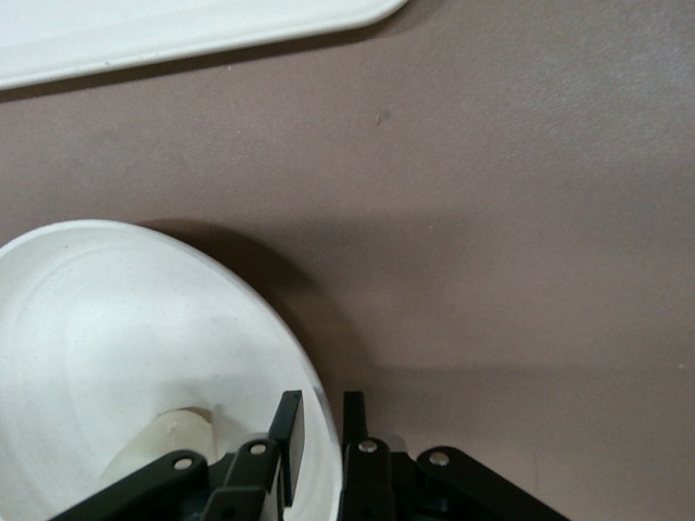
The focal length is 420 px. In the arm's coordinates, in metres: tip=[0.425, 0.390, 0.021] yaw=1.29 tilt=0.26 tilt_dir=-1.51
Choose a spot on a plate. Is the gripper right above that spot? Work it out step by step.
Plate: pixel (126, 328)
Where the gripper would land: (322, 415)
Offset right in the picture ≈ -0.098 m
Offset up in the picture ≈ 0.024 m
Picture right, in the arm's axes = (cos(yaw), sin(yaw)) = (cos(1.29), sin(1.29)) = (0.277, 0.961)
Picture up, in the arm's axes = (-sin(yaw), cos(yaw)) = (-0.961, 0.277)
Move = offset right · picture right + offset up · picture up = -0.098 · (0.277, 0.961) + 0.024 · (-0.961, 0.277) = (-0.050, -0.088) m
Goal = tip + move = (0.425, 0.390) + (-0.050, -0.088) = (0.375, 0.302) m
Length of the move = √((-0.050)² + (-0.088)²) = 0.101 m
Lined up (within 0.02 m)? 0.101 ≥ 0.02, so no
